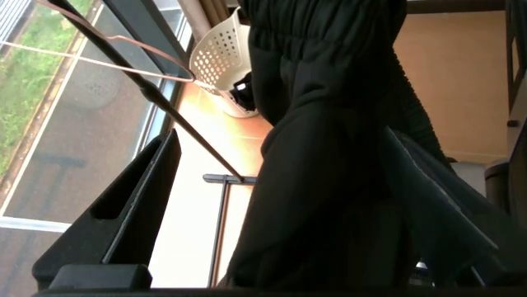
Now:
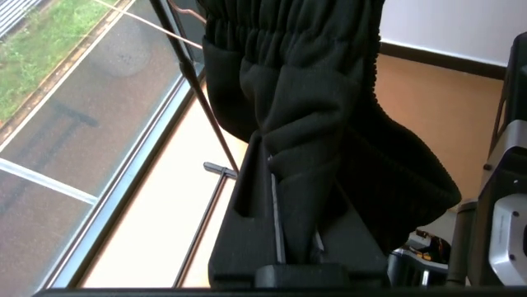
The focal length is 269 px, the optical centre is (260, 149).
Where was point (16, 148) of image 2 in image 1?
[19, 202]
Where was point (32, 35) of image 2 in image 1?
[3, 85]
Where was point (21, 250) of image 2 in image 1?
out of view
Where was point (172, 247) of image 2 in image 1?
[198, 262]
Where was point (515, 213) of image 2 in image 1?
out of view
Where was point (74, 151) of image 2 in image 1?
[78, 189]
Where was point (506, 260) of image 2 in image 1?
out of view
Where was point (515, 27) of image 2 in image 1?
out of view
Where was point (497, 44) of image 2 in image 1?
out of view
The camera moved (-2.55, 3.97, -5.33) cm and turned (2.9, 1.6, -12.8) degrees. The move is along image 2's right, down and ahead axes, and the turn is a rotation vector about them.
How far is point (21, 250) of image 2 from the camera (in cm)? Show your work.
In image 1: out of view, so can't triangulate
Estimated depth ~ 115.0 cm
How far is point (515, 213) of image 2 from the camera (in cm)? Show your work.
In image 1: out of view, so can't triangulate
Estimated depth ~ 38.2 cm
